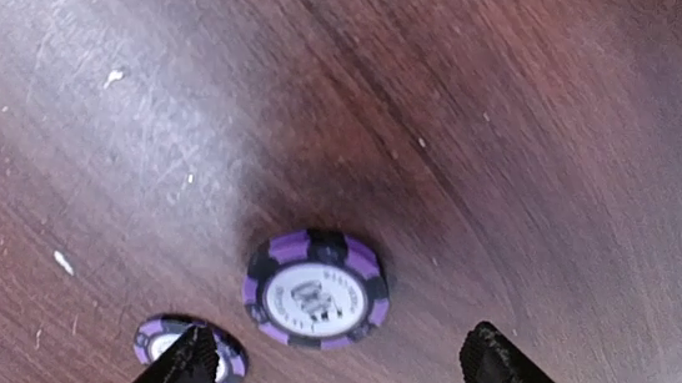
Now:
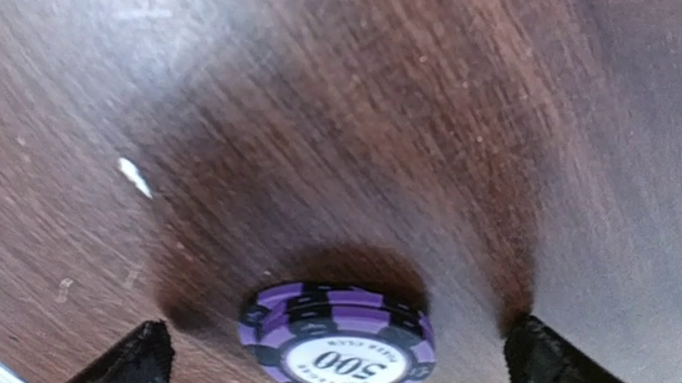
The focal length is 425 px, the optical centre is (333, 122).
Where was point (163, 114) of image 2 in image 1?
[69, 228]
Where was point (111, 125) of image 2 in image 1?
[46, 234]
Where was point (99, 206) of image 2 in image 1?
[48, 280]
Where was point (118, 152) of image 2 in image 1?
[52, 249]
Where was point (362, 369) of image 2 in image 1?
moved
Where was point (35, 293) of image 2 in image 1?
[20, 343]
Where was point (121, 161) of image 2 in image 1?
[55, 254]
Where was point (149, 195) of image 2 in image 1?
[72, 273]
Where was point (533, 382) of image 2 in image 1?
on the gripper
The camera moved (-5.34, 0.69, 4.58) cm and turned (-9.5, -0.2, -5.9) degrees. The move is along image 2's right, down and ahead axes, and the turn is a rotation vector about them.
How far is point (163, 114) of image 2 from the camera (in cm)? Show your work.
Match in image 1: (69, 228)
Lens distortion: too large to triangulate
Depth ≈ 6.6 cm
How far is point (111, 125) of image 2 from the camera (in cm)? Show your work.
Match in image 1: (46, 234)
Lens distortion: too large to triangulate
Depth ≈ 6.8 cm
